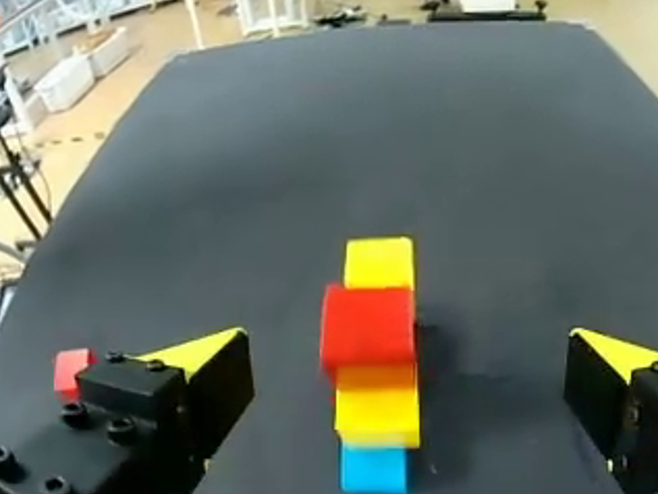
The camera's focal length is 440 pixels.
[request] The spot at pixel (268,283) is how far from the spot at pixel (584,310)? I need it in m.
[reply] 0.216 m
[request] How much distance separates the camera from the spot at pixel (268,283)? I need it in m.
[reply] 0.315 m
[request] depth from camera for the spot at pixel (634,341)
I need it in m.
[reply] 0.221 m
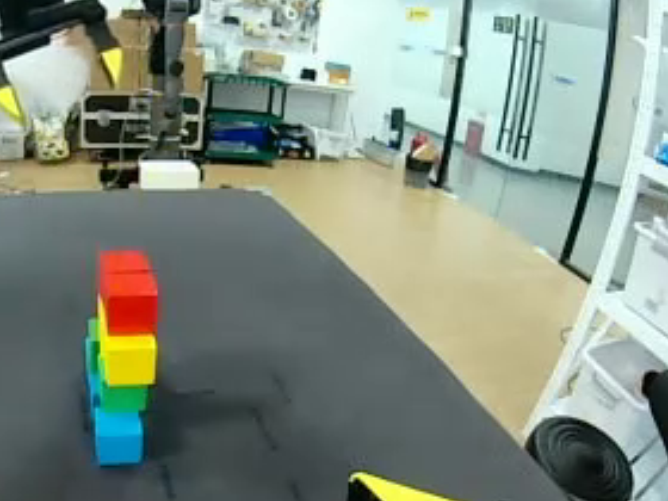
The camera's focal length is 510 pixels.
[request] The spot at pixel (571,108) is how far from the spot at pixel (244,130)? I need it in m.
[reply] 2.656 m
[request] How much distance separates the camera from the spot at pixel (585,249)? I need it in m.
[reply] 3.403 m
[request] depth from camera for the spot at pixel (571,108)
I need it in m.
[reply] 3.452 m
